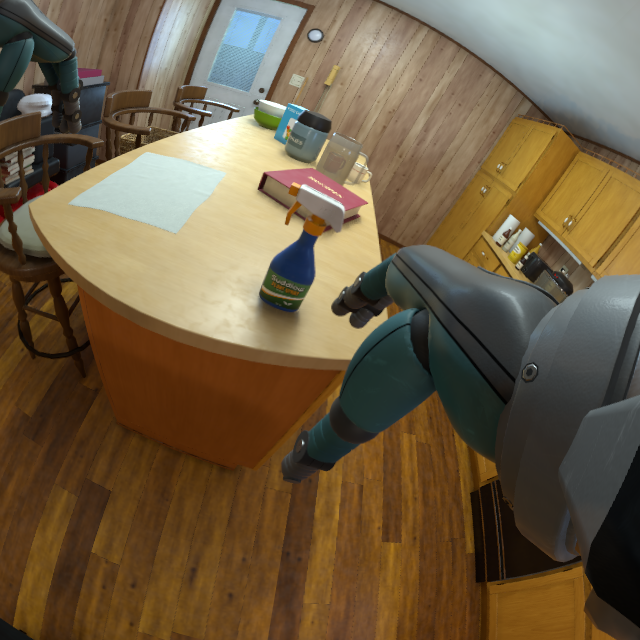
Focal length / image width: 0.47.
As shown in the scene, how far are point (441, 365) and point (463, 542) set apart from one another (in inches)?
74.27

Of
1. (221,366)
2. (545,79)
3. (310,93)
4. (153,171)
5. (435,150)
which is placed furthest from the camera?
(435,150)

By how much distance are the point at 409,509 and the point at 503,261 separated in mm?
1824

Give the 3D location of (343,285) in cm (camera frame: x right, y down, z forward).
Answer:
(5.5, -8.0, 69.0)

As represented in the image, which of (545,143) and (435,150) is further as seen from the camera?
(435,150)

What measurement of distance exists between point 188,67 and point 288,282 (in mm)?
3428

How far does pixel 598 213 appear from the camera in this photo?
1376 mm

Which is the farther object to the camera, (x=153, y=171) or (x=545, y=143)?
(x=545, y=143)

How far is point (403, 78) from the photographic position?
2179 millimetres

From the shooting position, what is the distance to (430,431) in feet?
5.654

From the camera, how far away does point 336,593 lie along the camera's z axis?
880mm

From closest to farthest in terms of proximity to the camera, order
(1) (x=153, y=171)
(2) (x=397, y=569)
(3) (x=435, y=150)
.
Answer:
(1) (x=153, y=171)
(2) (x=397, y=569)
(3) (x=435, y=150)

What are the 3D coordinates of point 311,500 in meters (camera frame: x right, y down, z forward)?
(-0.038, 0.803, 1.161)

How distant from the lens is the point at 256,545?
3.056 feet

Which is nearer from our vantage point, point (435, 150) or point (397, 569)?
point (397, 569)

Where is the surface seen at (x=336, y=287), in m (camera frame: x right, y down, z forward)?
(0.037, -0.074, 0.672)

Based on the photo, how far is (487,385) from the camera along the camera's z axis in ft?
0.181

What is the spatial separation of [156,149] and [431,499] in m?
2.071

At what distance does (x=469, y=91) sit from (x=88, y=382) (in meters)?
3.811

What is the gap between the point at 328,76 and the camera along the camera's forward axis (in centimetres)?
223.9

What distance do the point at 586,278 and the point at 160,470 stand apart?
9.779 feet

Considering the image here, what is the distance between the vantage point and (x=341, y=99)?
241.8 centimetres

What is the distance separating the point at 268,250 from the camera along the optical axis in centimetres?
65.9
